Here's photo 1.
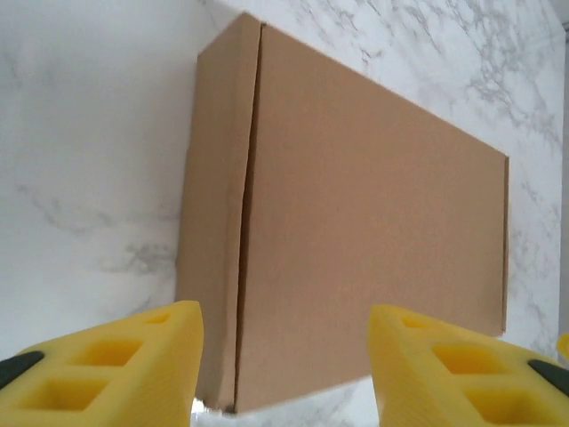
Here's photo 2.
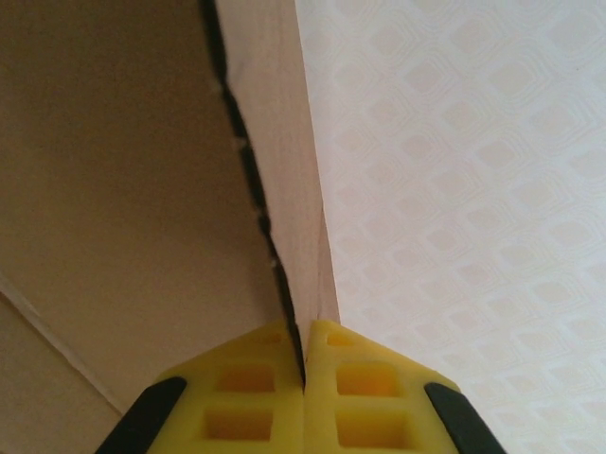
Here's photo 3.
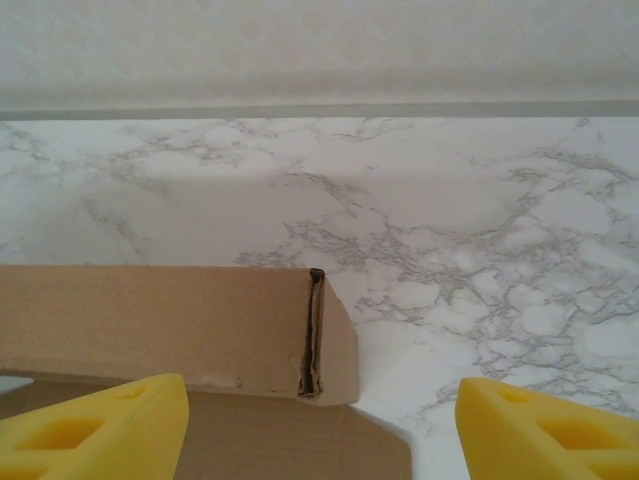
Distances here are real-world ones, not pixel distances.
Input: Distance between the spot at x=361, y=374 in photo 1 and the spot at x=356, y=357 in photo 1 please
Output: 1.1 centimeters.
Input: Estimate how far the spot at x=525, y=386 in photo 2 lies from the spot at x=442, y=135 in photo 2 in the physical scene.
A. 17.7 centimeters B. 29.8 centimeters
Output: B
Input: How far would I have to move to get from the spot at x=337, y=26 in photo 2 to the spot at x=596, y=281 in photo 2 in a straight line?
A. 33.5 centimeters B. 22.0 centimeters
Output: A
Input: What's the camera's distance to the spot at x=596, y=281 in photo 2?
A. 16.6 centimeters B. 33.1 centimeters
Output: B
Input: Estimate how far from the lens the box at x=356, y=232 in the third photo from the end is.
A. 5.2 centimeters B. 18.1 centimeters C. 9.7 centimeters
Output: B
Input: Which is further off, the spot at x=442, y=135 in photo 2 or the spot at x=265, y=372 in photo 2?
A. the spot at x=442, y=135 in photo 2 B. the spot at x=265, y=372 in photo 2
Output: A
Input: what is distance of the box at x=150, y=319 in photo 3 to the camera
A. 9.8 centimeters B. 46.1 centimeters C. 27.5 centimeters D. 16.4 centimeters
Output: D
